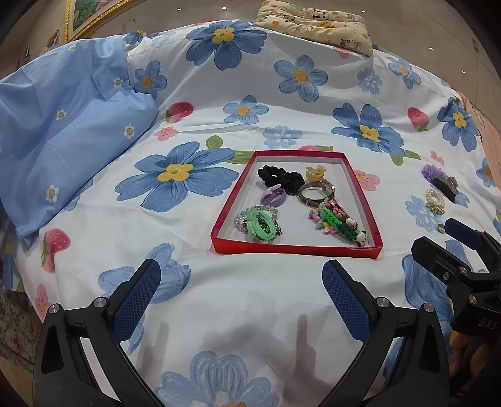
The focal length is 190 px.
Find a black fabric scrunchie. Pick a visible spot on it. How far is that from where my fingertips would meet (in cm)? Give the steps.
Where the fingertips would meet: pixel (241, 256), depth ≈ 13.1 cm
Black fabric scrunchie: pixel (291, 181), depth ≈ 34.7 cm
Forward = object depth - fingertip depth = 34.7 - 13.1 = 21.6 cm
Right of the fingertips ≈ 9.2 cm
Down from the fingertips ≈ -7.9 cm
Distance = √(forward² + right² + down²) = √(21.6² + 9.2² + (-7.9)²) = 24.8 cm
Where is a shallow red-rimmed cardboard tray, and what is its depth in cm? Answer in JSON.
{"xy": [287, 158], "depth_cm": 42.9}
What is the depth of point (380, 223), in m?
0.242
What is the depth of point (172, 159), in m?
0.459
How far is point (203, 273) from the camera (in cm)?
16.7
